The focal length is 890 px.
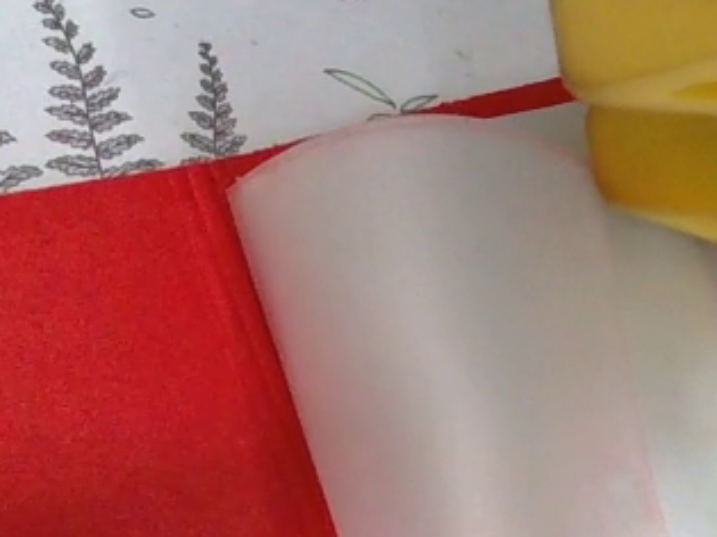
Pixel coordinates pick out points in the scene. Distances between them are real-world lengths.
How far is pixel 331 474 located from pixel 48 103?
0.065 meters

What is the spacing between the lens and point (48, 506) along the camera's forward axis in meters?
0.098

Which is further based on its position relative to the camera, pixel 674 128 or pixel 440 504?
pixel 674 128

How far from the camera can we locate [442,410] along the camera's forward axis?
107 mm

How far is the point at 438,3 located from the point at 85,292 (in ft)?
0.258

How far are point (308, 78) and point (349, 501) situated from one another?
0.066 metres

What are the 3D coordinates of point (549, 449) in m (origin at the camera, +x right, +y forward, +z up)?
(0.024, 0.112, -0.023)

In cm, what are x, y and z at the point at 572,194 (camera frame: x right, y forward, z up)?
(3.0, 13.2, 1.0)

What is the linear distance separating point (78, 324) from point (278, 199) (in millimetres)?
30

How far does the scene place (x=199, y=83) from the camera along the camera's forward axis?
0.435 feet

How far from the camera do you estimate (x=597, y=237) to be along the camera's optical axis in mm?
132

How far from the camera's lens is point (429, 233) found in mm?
115

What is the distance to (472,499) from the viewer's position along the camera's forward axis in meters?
0.105

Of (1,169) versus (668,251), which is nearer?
(1,169)

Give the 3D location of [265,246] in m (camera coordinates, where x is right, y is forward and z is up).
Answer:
(-0.012, 0.116, 0.003)

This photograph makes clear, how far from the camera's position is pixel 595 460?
116 mm

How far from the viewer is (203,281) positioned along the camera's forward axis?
4.52 inches

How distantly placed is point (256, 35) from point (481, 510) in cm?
7.9

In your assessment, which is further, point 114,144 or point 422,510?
point 114,144

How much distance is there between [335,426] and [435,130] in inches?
1.68

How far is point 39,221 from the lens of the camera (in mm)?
113
